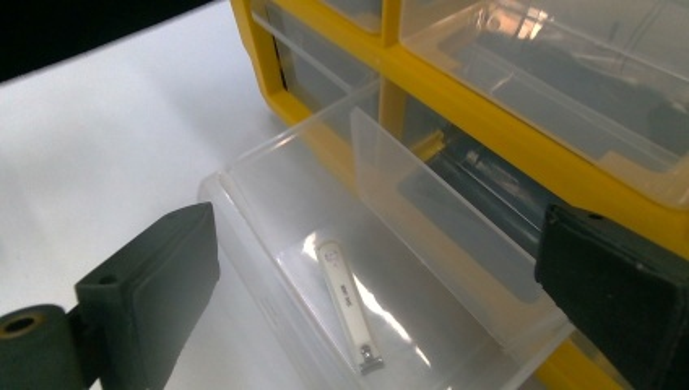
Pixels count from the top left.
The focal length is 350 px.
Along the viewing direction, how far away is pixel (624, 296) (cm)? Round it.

7 centimetres

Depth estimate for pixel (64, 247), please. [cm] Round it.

24 centimetres

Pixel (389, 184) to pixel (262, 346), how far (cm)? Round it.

11 centimetres

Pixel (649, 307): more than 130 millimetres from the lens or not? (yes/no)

no

